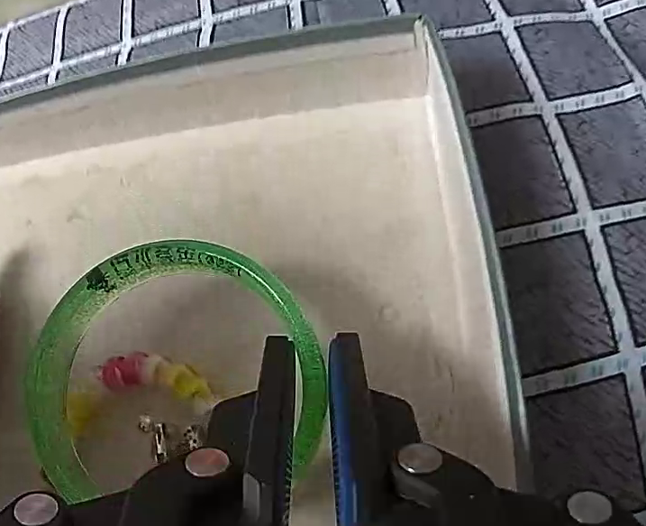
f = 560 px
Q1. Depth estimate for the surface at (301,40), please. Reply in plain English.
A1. The distance from the camera to the surface at (301,40) is 15.6 cm.

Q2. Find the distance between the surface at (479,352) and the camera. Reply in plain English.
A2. Measured from the camera, the surface at (479,352) is 13.7 cm away.

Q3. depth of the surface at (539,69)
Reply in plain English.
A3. The depth of the surface at (539,69) is 17.5 cm.

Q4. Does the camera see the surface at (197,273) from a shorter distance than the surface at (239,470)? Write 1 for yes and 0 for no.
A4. 0

